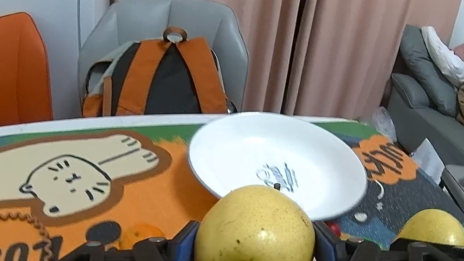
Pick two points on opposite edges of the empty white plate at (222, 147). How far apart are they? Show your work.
True size ≈ 20.5 cm
Edge pixels: (190, 141), (367, 183)
Size in the image = sqrt((367 - 190)^2 + (183 - 141)^2) = 182 px
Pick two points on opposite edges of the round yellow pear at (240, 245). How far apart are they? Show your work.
True size ≈ 5.3 cm
Edge pixels: (194, 245), (314, 245)
Size in the image = 314 - 194 = 120 px
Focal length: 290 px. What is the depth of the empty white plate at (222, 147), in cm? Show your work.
Distance from the camera = focal length * true size / size in the image = 290 * 20.5 / 182 = 32.7 cm
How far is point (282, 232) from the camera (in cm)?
11.4
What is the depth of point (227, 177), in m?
0.321
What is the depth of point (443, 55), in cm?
162.4
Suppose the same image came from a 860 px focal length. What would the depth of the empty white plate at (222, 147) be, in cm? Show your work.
Distance from the camera = focal length * true size / size in the image = 860 * 20.5 / 182 = 96.9 cm
